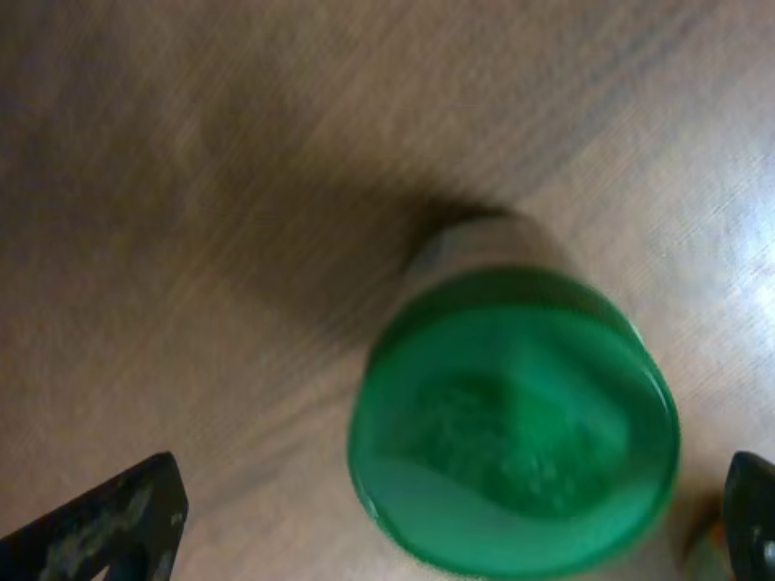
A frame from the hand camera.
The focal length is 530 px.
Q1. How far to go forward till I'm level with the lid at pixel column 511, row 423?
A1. approximately 0.006 meters

